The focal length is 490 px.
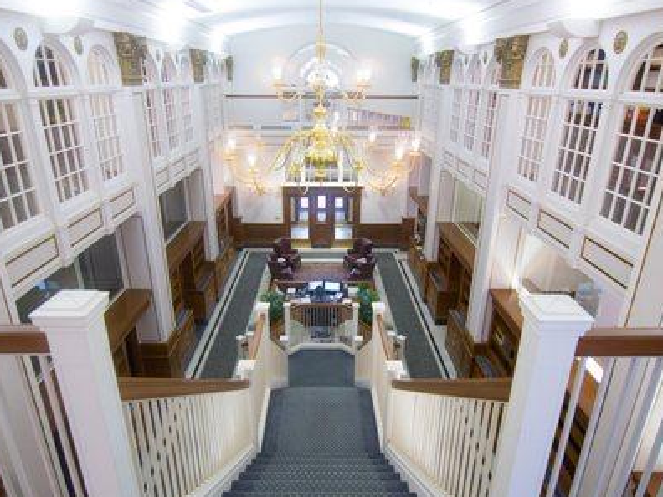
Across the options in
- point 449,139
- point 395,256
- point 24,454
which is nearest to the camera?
point 24,454

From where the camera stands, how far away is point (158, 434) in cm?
247

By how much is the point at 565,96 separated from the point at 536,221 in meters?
1.53

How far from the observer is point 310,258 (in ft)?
46.1

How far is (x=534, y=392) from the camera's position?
162 cm

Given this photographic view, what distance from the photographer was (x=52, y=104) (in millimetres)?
5212

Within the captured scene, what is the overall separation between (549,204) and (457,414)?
157 inches

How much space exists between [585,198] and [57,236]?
5537mm

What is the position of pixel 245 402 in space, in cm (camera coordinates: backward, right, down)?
(-475, -84, 151)

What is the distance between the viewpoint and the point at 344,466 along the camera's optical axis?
4854 millimetres

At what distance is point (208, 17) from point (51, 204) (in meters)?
6.16

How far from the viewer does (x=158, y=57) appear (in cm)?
812

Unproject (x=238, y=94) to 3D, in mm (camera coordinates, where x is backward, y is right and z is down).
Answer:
(-14312, -2688, -4434)

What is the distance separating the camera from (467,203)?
35.7 ft

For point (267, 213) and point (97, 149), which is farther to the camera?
point (267, 213)

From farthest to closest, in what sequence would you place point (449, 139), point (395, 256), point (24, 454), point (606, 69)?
1. point (395, 256)
2. point (449, 139)
3. point (606, 69)
4. point (24, 454)

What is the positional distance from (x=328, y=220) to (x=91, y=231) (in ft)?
30.6

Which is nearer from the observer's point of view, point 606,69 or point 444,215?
point 606,69

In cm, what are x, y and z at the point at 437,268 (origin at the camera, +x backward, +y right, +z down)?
(-1135, 244, 47)

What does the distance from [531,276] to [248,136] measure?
8.68m

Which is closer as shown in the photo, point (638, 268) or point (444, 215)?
point (638, 268)

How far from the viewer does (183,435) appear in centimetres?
296

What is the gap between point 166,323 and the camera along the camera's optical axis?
8.18 m
